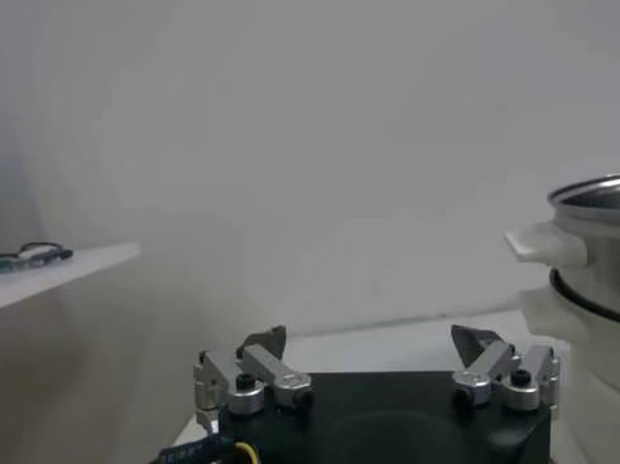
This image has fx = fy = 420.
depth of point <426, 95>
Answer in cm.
62.0
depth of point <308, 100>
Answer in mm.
652
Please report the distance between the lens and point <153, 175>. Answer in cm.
71.4
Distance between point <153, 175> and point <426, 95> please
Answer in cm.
46.0
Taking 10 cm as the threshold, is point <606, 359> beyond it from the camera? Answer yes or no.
yes
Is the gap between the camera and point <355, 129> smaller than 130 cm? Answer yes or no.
yes
